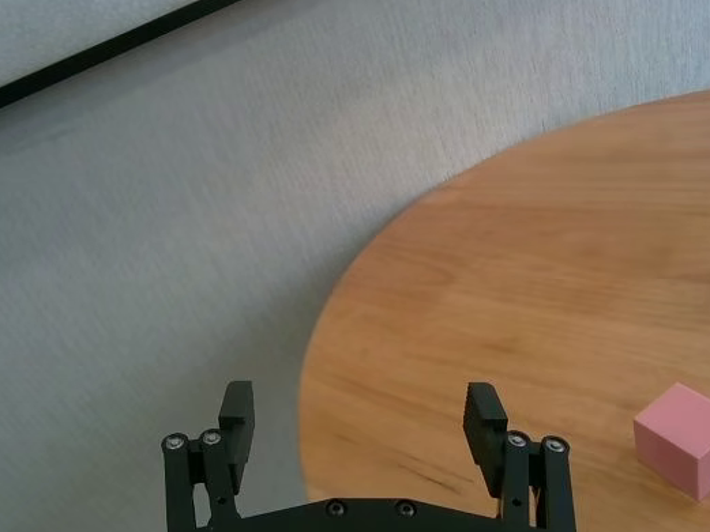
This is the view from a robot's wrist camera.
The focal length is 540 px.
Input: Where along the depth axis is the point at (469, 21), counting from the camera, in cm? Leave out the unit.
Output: 51.6
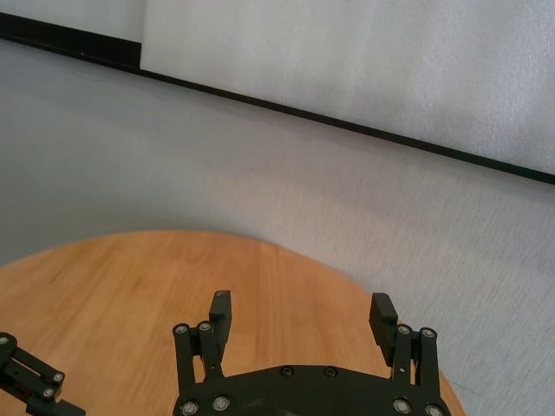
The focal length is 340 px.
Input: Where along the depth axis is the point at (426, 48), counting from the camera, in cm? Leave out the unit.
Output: 42.8
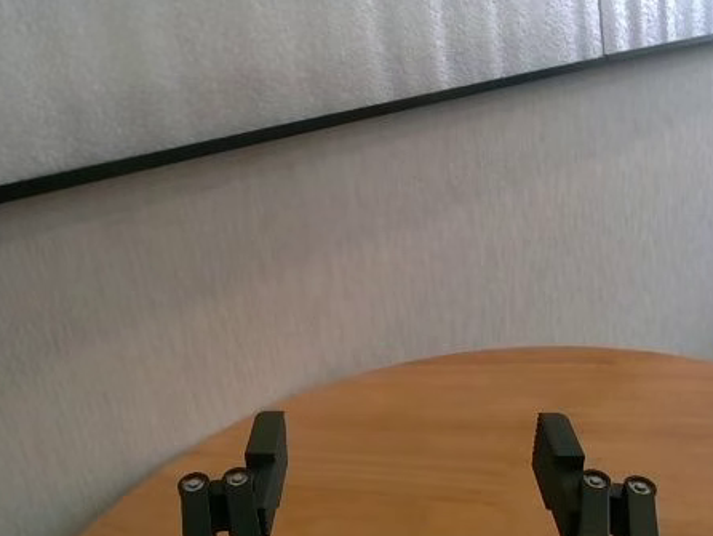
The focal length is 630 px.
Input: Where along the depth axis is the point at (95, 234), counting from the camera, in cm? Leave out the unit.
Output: 47.8
